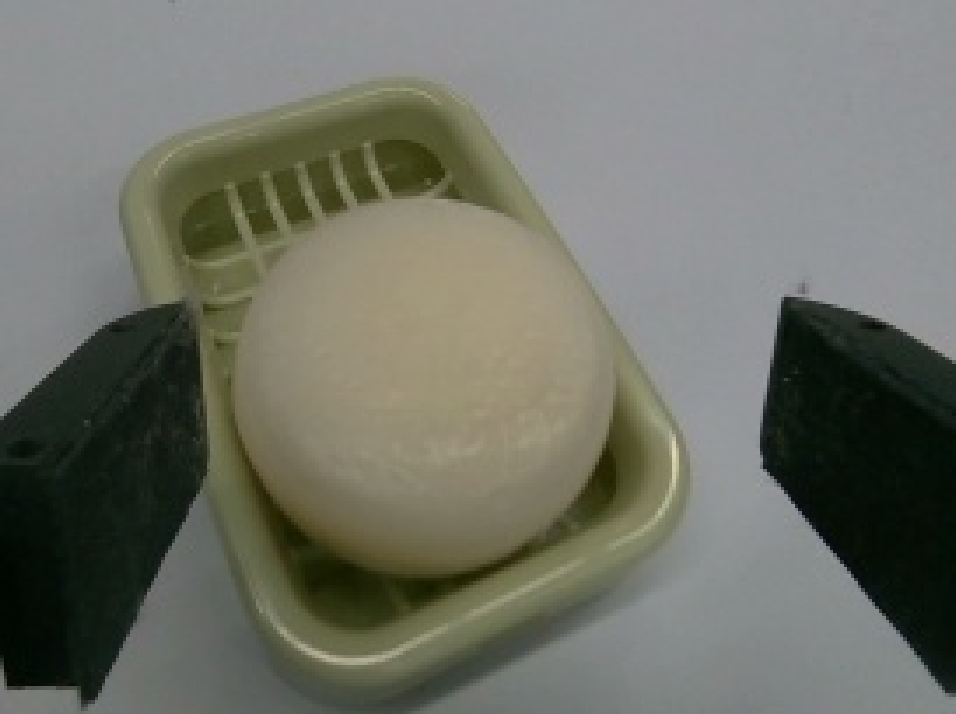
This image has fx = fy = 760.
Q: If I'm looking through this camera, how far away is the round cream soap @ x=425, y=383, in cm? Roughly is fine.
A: 13 centimetres
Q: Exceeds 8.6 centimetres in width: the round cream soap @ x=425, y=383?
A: Nope
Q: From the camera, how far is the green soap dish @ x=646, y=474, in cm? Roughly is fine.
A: 14 centimetres
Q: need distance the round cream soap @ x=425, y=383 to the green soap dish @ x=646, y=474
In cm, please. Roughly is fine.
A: 5 centimetres
